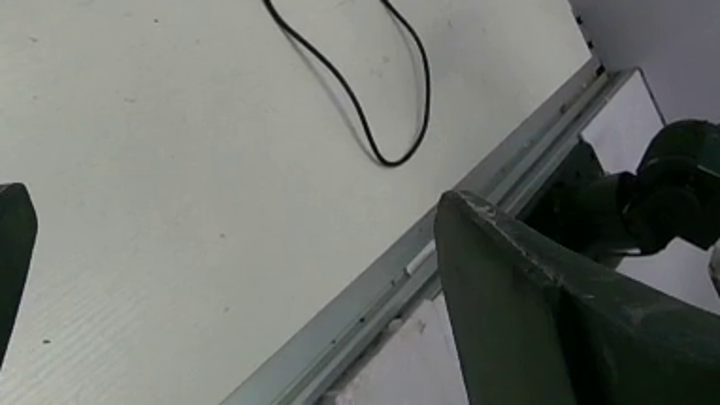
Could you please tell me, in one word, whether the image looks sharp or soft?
Soft
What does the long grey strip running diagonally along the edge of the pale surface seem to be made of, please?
It seems to be made of metal, possibly aluminium.
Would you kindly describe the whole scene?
The view looks down on a pale, mostly bare surface with a loop of thin black cable near the top. A grey rail runs diagonally along the surface's edge, with dark jointed equipment beyond it on the right. Two dark gripper fingers reach in from the left and the lower right.
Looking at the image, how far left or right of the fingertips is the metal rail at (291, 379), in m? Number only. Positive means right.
0.023
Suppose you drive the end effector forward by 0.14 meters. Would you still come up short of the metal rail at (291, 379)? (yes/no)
no
